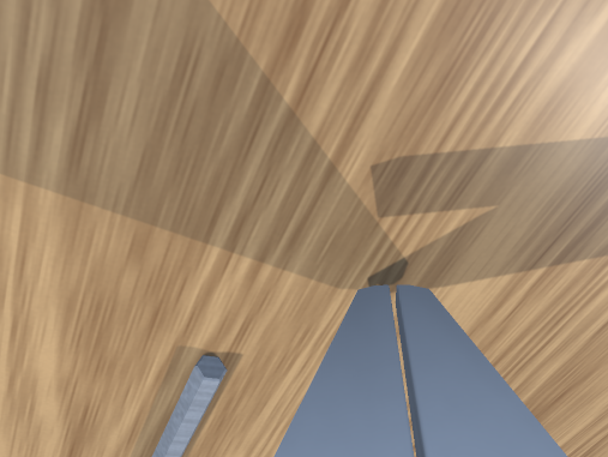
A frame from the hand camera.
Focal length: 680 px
How far does the surface at 281,433 lie from the point of view of this shot?
Roughly 5.1 inches.
What distance is the surface at 465,317 from the camera at?
I'd estimate 4.3 inches.
How far is the surface at 162,348 from the surface at 503,342?
roughly 2.3 inches
If I'm looking through this camera, how far away is the surface at 42,137?
3.0 inches from the camera.
how far away is the surface at 78,282 from the camera in this shot
Close to 3.7 inches.
what is distance of the surface at 47,442 to the camera
It's about 4.8 inches away.
How far does the camera sit from the surface at 162,348?
Depth: 4.2 inches.
depth of the surface at 503,342
The camera is 4.6 inches from the surface at 503,342.
